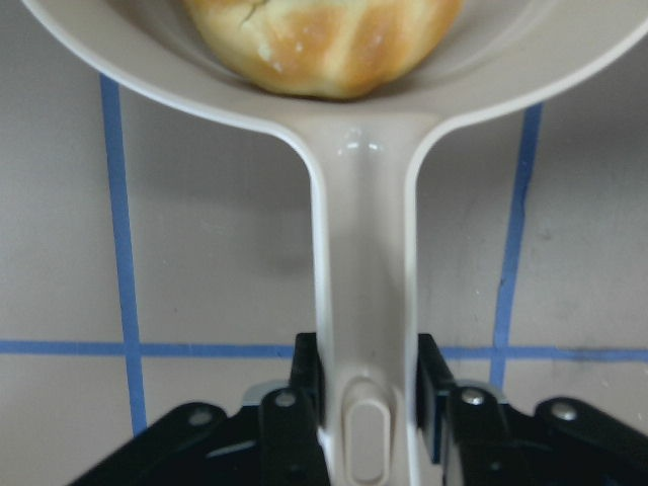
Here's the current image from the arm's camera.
Which is nearer in depth, the point at <140, 153> or the point at <390, 90>?
point at <390, 90>
How much distance separates the camera from the point at <594, 256> in cm?
29.5
I'd like the distance from the camera to the point at <355, 335>. [cm]
15.0
Depth-wise, which is further back, the point at <305, 344> or the point at <63, 183>?
point at <63, 183>
How far does the camera sit from the point at <280, 411> in cm?
10.5
